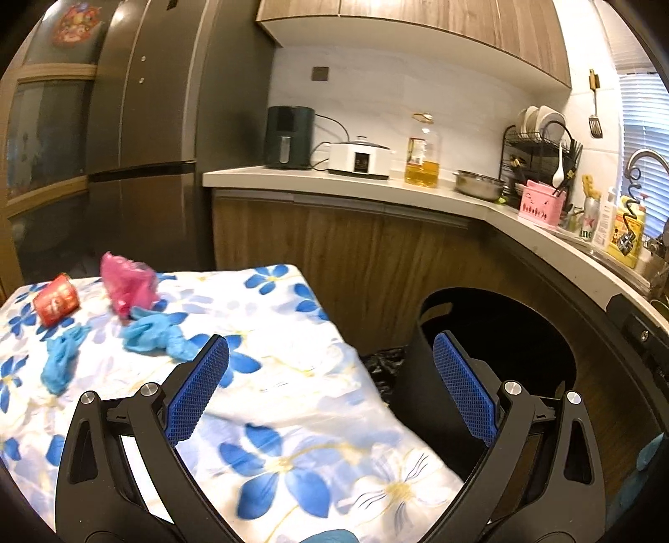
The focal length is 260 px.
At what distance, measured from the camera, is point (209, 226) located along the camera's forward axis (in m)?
0.889

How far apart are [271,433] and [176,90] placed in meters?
0.925

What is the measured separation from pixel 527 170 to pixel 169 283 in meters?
1.470

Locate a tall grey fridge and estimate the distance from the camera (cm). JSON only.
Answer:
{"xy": [142, 146], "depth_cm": 64.4}

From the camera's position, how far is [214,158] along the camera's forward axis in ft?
2.733

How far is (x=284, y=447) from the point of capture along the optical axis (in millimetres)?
177

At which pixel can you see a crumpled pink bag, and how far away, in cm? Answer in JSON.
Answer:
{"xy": [128, 286], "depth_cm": 26.2}

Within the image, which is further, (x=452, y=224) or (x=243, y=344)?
(x=452, y=224)

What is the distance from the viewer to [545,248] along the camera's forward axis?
0.397 meters

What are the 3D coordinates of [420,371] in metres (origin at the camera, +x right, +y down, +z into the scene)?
(0.086, 0.102, 0.222)

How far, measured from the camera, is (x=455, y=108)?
1048 millimetres

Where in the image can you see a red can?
(57, 304)

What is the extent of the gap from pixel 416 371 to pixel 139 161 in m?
1.017

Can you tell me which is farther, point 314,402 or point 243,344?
point 243,344

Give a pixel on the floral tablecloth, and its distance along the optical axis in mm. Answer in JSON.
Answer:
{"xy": [293, 401], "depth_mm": 228}

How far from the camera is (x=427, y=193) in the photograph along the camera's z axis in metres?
0.730

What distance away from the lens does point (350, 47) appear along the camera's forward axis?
0.985 metres

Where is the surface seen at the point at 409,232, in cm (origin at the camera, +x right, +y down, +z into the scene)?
(25.4, -11.1, 80.0)

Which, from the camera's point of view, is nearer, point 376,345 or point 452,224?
point 452,224

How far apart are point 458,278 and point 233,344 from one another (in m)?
0.794

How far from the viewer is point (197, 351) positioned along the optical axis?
25.0 cm
